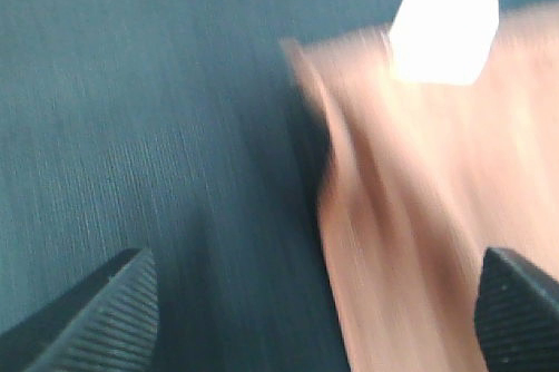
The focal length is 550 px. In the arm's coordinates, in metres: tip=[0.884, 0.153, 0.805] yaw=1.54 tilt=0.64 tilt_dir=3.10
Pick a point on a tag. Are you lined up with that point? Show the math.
Tag: pixel (442, 19)
Going straight down, the gripper lands at: (312, 292)
Gap right in the image: about 0.051 m
Gap up in the image: about 0.106 m
Image right, in the arm's axes = (cos(yaw), sin(yaw)) = (cos(1.54), sin(1.54)) = (0.031, 1.000)
Image up, in the arm's axes = (-sin(yaw), cos(yaw)) = (-1.000, 0.031)
Move = gap right * image right + gap up * image up = 0.051 * (0.031, 1.000) + 0.106 * (-1.000, 0.031) = (-0.104, 0.054) m
Goal = tip + move = (0.884, 0.153) + (-0.104, 0.054) = (0.780, 0.207) m
Distance to move = sqrt((-0.104)^2 + 0.054^2) = 0.117 m
Lined up (within 0.02 m)? 0.117 >= 0.02, so no
